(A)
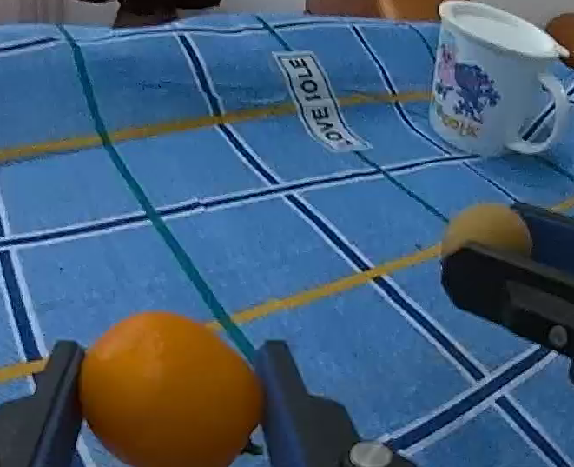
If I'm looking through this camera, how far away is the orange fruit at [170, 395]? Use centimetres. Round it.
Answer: 10 cm, roughly.
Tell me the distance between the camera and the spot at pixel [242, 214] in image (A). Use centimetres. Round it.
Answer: The spot at pixel [242, 214] in image (A) sits about 27 cm away.
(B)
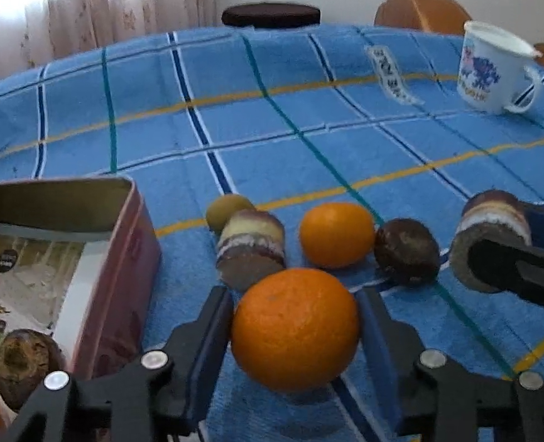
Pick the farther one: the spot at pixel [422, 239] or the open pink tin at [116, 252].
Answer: Farther: the spot at pixel [422, 239]
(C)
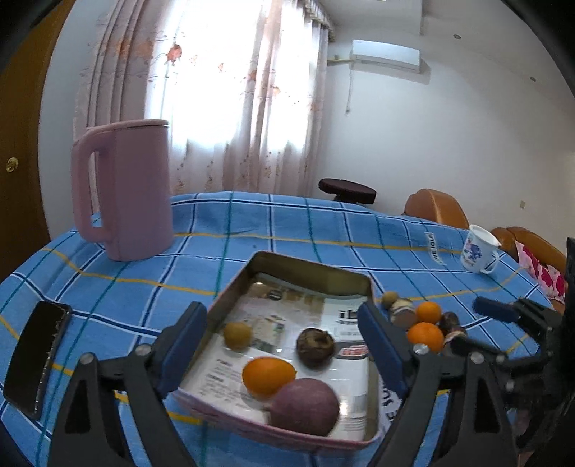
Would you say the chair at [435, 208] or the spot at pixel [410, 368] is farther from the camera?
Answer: That would be the chair at [435, 208].
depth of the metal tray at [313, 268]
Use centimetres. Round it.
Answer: Its depth is about 27 cm.
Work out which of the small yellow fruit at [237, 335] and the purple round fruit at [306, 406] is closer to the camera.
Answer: The purple round fruit is nearer.
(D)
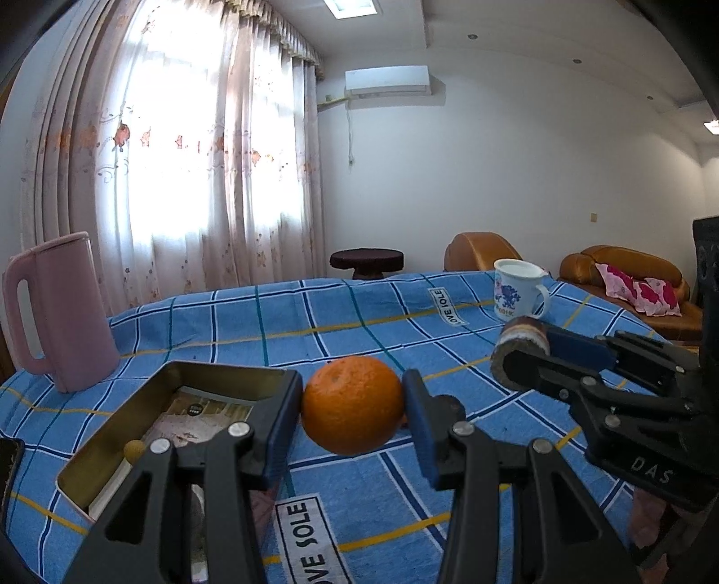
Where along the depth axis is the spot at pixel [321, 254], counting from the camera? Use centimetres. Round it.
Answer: I'd say 251 cm.
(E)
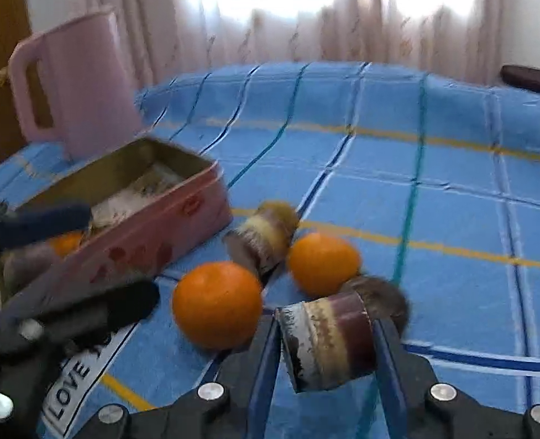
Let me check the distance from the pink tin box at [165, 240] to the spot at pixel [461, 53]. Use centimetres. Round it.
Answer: Looks like 208 cm.
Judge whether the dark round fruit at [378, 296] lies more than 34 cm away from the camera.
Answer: No
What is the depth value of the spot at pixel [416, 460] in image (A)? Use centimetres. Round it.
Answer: Roughly 17 cm.
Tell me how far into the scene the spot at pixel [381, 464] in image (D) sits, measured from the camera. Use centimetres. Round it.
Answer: Roughly 19 cm from the viewpoint.
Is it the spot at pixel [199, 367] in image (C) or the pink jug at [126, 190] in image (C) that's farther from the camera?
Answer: That's the pink jug at [126, 190] in image (C).
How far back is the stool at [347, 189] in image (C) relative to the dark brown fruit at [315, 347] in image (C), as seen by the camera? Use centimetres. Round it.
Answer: Roughly 183 cm farther from the camera.
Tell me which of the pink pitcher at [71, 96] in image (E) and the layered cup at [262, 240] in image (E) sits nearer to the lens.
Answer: The layered cup, by the look of it.
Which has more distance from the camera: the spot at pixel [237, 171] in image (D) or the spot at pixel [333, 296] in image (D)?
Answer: The spot at pixel [237, 171] in image (D).
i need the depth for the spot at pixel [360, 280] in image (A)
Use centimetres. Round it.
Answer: About 24 cm from the camera.
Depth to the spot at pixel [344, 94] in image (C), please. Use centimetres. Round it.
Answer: Close to 207 cm.
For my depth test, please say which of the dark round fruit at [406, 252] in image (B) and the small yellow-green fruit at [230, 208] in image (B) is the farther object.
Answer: Looks like the small yellow-green fruit.
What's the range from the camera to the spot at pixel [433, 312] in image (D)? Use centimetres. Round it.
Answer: The depth is 46 cm.
